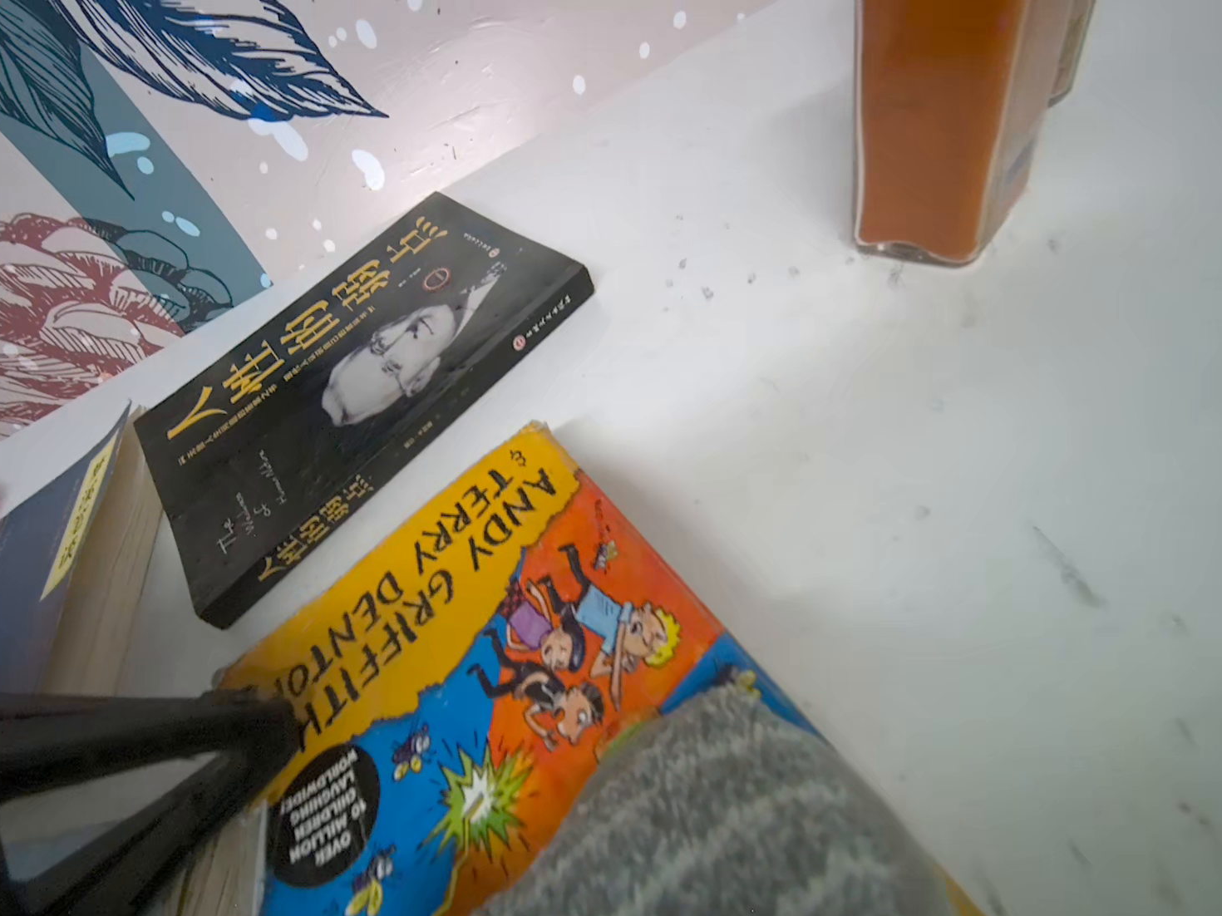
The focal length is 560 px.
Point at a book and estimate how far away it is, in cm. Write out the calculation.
Position in the image: (303, 421)
Edges: (174, 531), (510, 231)
Apparent size = √((510 - 174)² + (531 - 231)²) = 450 px
True size ≈ 19.2 cm
Depth = focal length · true size / apparent size = 560 · 19.2 / 450 = 23.9 cm
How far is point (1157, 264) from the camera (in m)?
0.153
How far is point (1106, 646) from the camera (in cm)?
10.8
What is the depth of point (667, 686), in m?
0.114
